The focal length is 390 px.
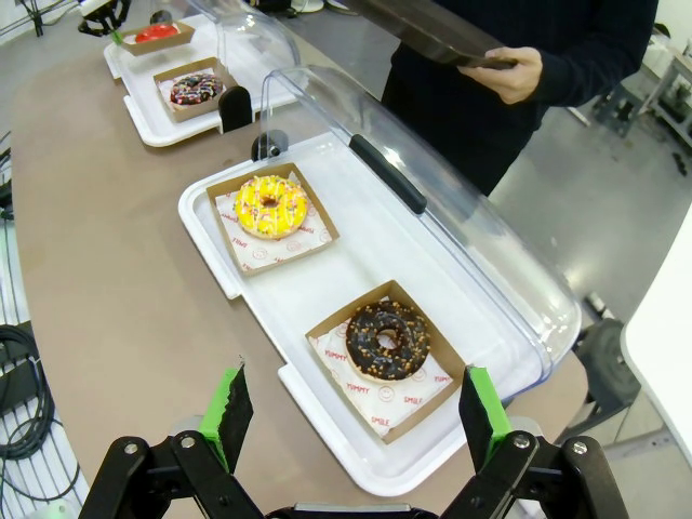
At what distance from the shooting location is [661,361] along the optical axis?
0.509 metres

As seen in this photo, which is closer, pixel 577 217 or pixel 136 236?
pixel 136 236

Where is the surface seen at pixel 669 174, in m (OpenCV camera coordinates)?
(2.929, -0.842, 2.614)

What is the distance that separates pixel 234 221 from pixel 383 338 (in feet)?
0.800

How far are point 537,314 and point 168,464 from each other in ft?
0.968

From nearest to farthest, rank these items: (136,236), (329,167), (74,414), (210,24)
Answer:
1. (74,414)
2. (136,236)
3. (329,167)
4. (210,24)

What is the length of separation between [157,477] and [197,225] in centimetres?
42.2

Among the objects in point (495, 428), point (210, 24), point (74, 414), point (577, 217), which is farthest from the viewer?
point (577, 217)

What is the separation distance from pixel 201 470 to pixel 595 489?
93 millimetres

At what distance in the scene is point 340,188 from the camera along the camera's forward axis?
1.820 feet

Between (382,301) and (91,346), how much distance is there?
0.352 meters

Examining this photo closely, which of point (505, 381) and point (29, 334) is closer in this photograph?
point (505, 381)

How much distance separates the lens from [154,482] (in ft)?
0.278

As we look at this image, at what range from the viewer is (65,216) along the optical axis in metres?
0.474

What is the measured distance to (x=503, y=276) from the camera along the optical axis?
30.7 centimetres

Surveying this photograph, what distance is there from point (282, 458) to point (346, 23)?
3229 millimetres

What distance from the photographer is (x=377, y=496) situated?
360 mm

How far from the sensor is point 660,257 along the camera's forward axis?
78.63 inches

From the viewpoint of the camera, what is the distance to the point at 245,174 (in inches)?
20.40

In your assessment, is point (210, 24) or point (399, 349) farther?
point (210, 24)

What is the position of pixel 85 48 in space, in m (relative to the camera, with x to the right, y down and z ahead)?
(-0.658, -0.554, 0.720)

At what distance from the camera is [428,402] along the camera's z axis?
1.324ft

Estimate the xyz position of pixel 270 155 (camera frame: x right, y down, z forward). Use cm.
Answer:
(-10.5, -15.6, 52.3)
